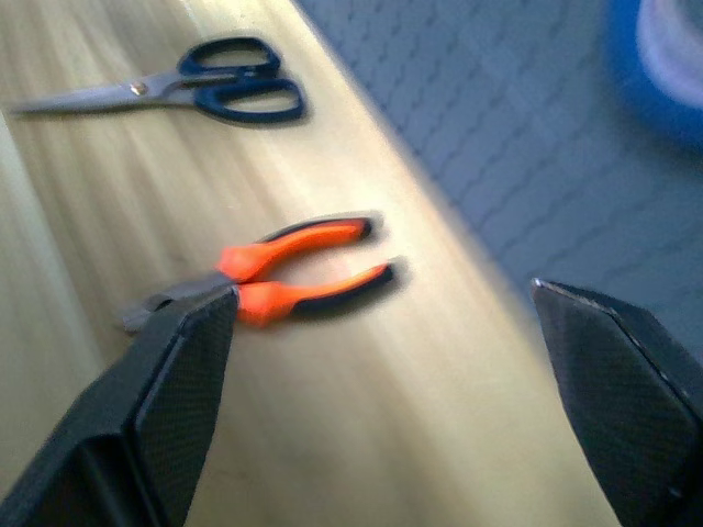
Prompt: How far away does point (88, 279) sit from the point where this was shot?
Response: 211 millimeters

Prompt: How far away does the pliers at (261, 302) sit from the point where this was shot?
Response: 218 millimeters

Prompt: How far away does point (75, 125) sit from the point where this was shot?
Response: 252 millimeters

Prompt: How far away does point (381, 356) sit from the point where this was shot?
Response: 241 millimeters

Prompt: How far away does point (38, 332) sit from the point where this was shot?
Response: 193 millimeters

